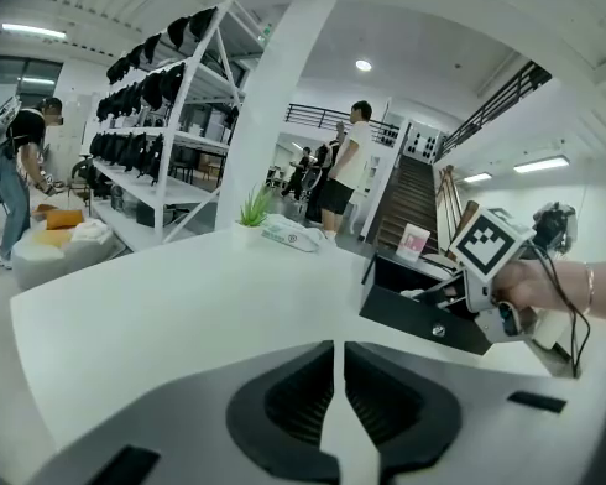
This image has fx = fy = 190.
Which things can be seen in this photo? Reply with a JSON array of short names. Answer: ["white table", "black box", "green plant", "white packet", "pink and white container", "cube with black and white marker", "shelving unit", "staircase", "people", "white pillar", "ceiling lights"]
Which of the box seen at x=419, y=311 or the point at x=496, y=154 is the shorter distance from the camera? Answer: box seen at x=419, y=311
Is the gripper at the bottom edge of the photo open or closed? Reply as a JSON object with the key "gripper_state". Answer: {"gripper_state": "closed"}
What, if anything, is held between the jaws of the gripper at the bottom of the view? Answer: The gripper at the bottom of the view isn't holding anything.
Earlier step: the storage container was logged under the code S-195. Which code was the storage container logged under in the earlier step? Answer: Code S-195
